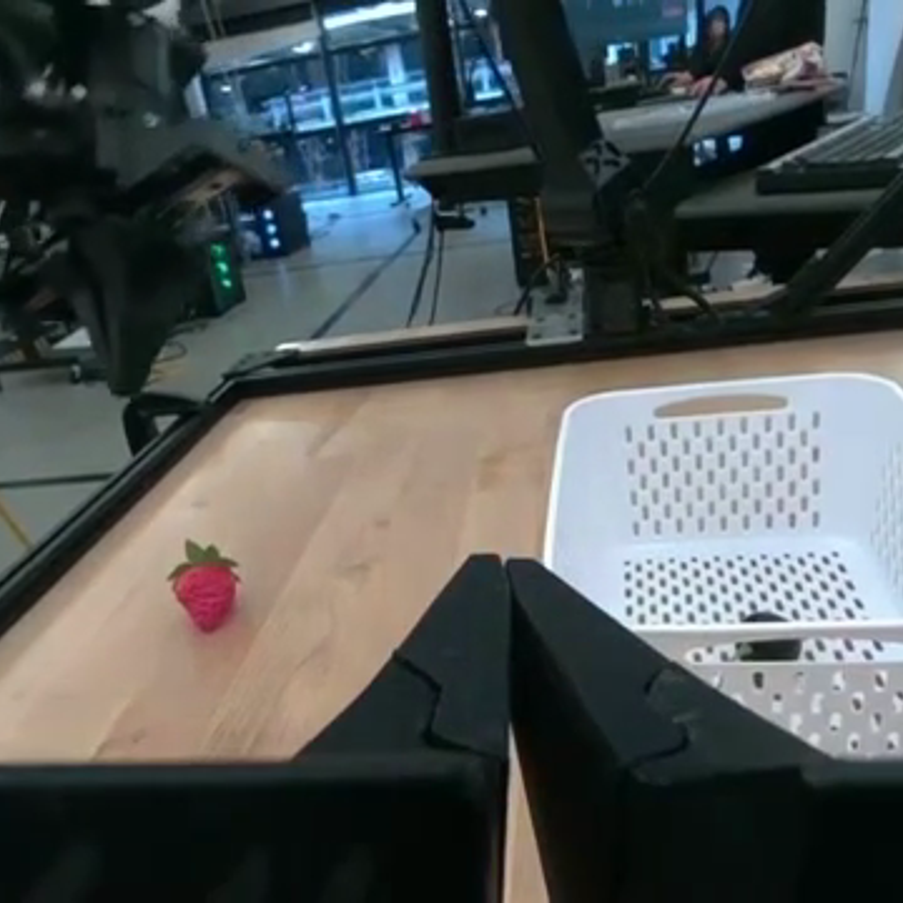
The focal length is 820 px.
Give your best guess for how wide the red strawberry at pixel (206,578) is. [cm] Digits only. 3.5
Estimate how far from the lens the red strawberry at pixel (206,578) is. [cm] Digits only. 41.7
